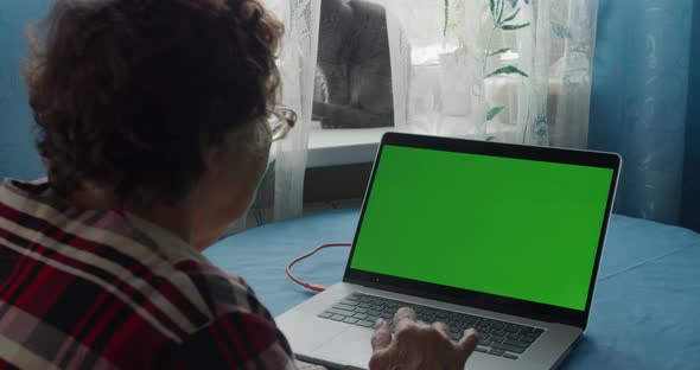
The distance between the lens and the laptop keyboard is 1.5 metres.
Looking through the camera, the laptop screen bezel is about 1.6 metres away.
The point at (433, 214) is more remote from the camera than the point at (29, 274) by 0.5 metres.
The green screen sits 1.6 metres from the camera.
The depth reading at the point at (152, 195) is 1.2 metres.
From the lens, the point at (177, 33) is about 1.1 metres away.
